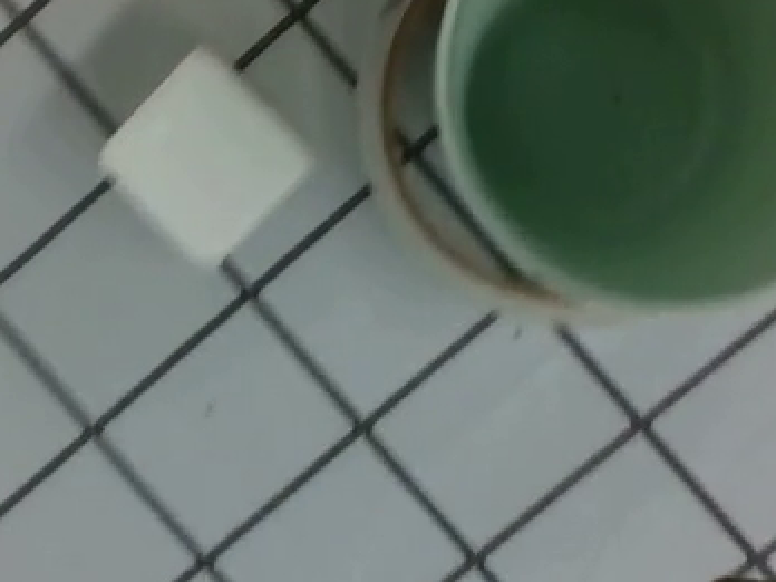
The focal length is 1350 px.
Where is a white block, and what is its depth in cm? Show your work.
Position in the image: (204, 159)
Edge pixels: (144, 100), (261, 217)
Size in pixels = sqrt((261 - 144)^2 + (217 - 100)^2) = 165 px
Actual size ≈ 3.5 cm
Depth = focal length * actual size / size in pixels = 1350 * 3.5 / 165 = 28.6 cm
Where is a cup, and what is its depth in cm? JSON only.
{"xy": [685, 43], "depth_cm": 30.4}
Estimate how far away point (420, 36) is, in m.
0.300
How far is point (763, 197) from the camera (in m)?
0.276
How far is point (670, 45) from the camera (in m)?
0.305
